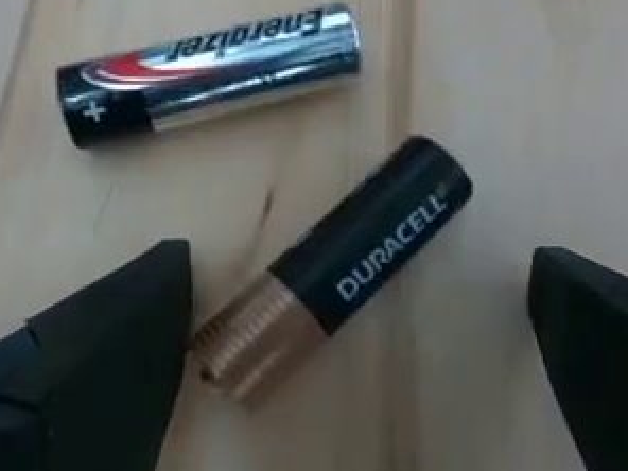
- If paper is unrolled rightward across the image from beyond both, which of the black-and-copper battery at (329, 276) or the silver battery at (208, 73) vanishes under it first?
- the silver battery
- When the black-and-copper battery at (329, 276) is spotted before the silver battery at (208, 73) during a straight side-to-side glance across the photo, toward which side, right or left, is the glance moving?
- left
- Once the picture is rotated 180 degrees, which would have the larger top-origin y pixel value, the silver battery at (208, 73) or the black-and-copper battery at (329, 276)?
- the silver battery
- Which side of the photo, top or bottom, should a crop start from so that the black-and-copper battery at (329, 276) disappears before the silver battery at (208, 73)?
- bottom
